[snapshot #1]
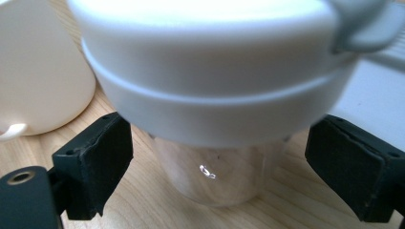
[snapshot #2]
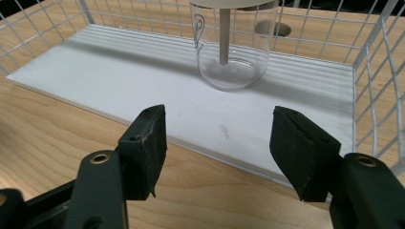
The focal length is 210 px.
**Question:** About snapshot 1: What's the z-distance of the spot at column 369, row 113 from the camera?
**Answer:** 5.5 in

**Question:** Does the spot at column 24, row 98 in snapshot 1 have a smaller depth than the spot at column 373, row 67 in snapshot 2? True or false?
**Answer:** true

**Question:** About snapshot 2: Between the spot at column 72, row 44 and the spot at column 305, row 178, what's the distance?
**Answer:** 14.1 in

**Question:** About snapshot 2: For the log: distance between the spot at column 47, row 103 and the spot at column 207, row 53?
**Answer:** 8.1 in

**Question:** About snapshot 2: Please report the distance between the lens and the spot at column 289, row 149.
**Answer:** 3.4 in

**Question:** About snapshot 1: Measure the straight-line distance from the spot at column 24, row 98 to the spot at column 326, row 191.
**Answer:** 8.0 in

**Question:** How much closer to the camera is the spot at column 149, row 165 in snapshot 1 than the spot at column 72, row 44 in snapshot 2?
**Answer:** 6.7 in

